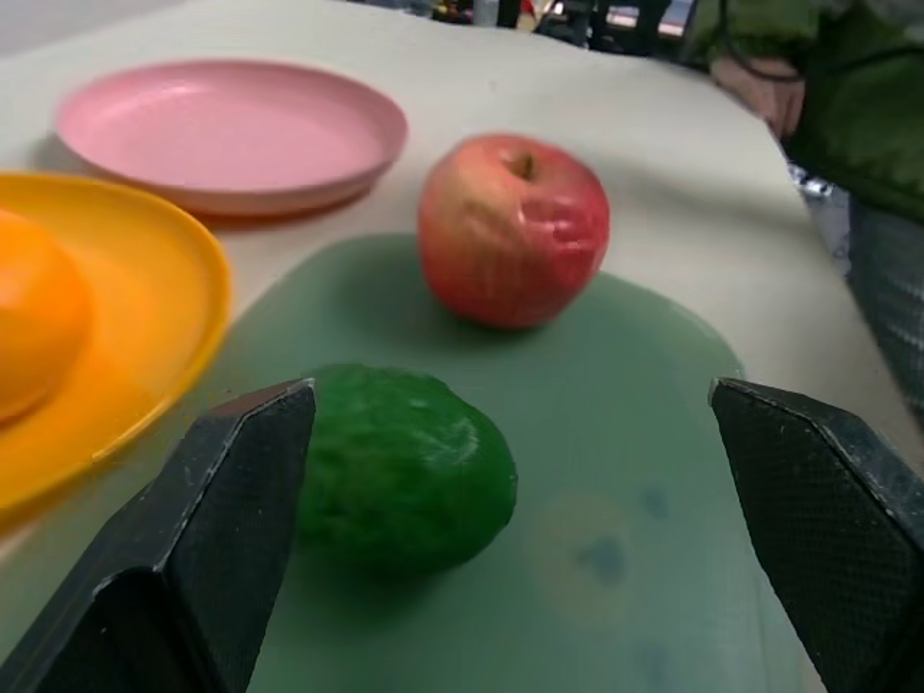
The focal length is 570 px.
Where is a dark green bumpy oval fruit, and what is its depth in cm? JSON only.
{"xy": [409, 491], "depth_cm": 12.5}
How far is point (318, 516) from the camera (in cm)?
12.7
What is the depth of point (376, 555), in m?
0.129
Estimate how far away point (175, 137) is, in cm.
34.5
